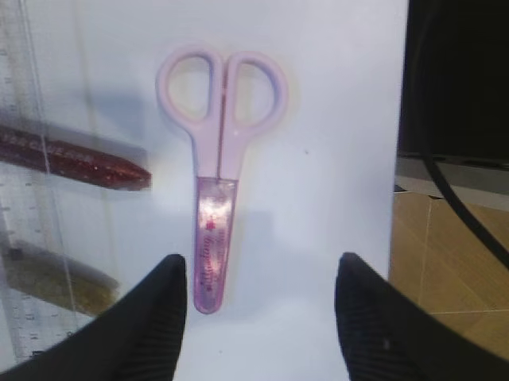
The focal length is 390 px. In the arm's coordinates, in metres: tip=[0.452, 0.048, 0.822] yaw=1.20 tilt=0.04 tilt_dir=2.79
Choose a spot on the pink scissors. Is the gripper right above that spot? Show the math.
Pink scissors: at (217, 207)
Where the gripper would land: (260, 203)
Offset right in the image ≈ -0.020 m
Offset up in the image ≈ 0.001 m
Image right, in the arm's axes = (cos(yaw), sin(yaw)) = (cos(1.20), sin(1.20)) = (0.362, 0.932)
Image up, in the arm's axes = (-sin(yaw), cos(yaw)) = (-0.932, 0.362)
Move = offset right × image right + offset up × image up = -0.020 × (0.362, 0.932) + 0.001 × (-0.932, 0.362) = (-0.008, -0.018) m
Goal = tip + move = (0.452, 0.048) + (-0.008, -0.018) = (0.444, 0.030) m
Distance to move = √((-0.008)² + (-0.018)²) = 0.01970 m
Lined up (within 0.02 m)? 0.01970 < 0.02, so yes
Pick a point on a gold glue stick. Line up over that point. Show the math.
Gold glue stick: at (56, 278)
Where the gripper would land: (260, 203)
Offset right in the image ≈ -0.091 m
Offset up in the image ≈ -0.029 m
Image right, in the arm's axes = (cos(yaw), sin(yaw)) = (cos(1.20), sin(1.20)) = (0.362, 0.932)
Image up, in the arm's axes = (-sin(yaw), cos(yaw)) = (-0.932, 0.362)
Move = offset right × image right + offset up × image up = -0.091 × (0.362, 0.932) + (-0.029) × (-0.932, 0.362) = (-0.006, -0.095) m
Goal = tip + move = (0.452, 0.048) + (-0.006, -0.095) = (0.446, -0.047) m
Distance to move = √((-0.006)² + (-0.095)²) = 0.095 m
Lined up before moving (within 0.02 m)? 0.095 ≥ 0.02, so no
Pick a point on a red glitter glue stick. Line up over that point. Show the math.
Red glitter glue stick: at (76, 155)
Where the gripper would land: (260, 203)
Offset right in the image ≈ -0.075 m
Offset up in the image ≈ 0.027 m
Image right, in the arm's axes = (cos(yaw), sin(yaw)) = (cos(1.20), sin(1.20)) = (0.362, 0.932)
Image up, in the arm's axes = (-sin(yaw), cos(yaw)) = (-0.932, 0.362)
Move = offset right × image right + offset up × image up = -0.075 × (0.362, 0.932) + 0.027 × (-0.932, 0.362) = (-0.052, -0.060) m
Goal = tip + move = (0.452, 0.048) + (-0.052, -0.060) = (0.400, -0.012) m
Distance to move = √((-0.052)² + (-0.060)²) = 0.079 m
Lined up before moving (within 0.02 m)? 0.079 ≥ 0.02, so no
